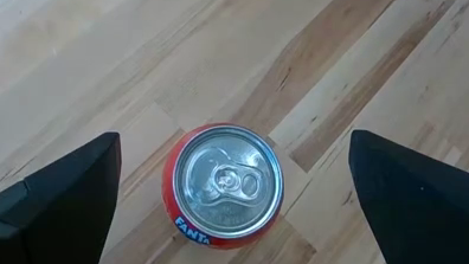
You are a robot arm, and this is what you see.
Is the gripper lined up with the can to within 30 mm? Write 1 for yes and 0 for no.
0
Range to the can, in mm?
Looks like 190 mm.
